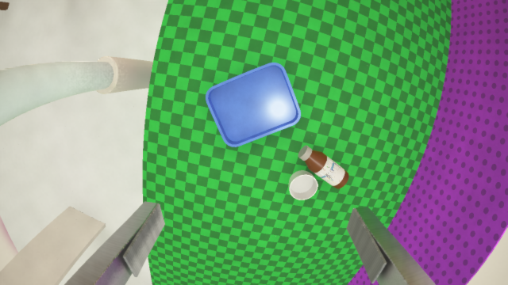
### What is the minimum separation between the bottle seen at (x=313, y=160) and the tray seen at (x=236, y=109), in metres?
0.054

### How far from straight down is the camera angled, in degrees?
17

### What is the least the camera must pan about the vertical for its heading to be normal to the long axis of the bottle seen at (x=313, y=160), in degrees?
35

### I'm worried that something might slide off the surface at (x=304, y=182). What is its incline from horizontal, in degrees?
0

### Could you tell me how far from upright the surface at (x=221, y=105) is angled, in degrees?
90

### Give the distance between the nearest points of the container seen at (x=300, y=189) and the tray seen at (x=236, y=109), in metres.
0.107

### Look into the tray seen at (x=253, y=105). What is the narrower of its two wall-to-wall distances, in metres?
0.119

